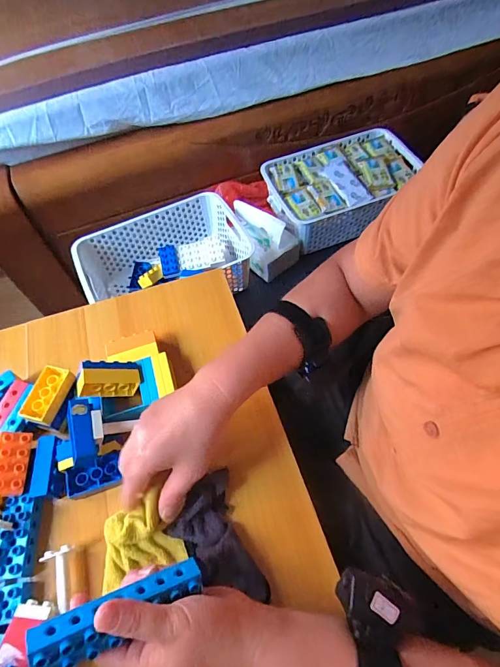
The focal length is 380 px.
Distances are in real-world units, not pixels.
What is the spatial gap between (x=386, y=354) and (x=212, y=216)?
59.0cm

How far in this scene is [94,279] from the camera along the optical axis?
0.783 m

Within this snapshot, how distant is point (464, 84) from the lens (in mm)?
960

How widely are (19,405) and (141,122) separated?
0.624 m

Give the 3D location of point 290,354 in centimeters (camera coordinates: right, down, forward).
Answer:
(4.3, 2.3, 40.9)

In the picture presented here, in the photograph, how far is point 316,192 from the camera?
2.608ft

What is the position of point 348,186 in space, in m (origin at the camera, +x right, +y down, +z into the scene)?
(0.202, -0.301, 0.788)

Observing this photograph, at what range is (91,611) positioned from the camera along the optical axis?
288 mm

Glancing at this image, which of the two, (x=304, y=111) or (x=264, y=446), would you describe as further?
(x=304, y=111)

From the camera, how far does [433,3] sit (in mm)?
860

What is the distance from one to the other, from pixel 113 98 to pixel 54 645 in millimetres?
849

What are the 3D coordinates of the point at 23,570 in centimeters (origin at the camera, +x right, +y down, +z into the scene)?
(-22.7, 23.8, 38.5)

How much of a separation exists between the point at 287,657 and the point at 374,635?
7.6 cm

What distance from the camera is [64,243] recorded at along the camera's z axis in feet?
2.840

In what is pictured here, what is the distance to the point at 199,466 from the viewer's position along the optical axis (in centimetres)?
36.2

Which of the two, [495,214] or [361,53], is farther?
[361,53]

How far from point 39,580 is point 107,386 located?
0.205 meters

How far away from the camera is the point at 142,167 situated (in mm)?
815

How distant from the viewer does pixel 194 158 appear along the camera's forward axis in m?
0.841

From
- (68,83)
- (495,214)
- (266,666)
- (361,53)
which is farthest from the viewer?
(361,53)

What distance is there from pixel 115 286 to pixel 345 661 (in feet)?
2.404

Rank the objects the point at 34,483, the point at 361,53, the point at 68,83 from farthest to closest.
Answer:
the point at 361,53
the point at 68,83
the point at 34,483

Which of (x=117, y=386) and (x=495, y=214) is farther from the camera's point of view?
(x=117, y=386)
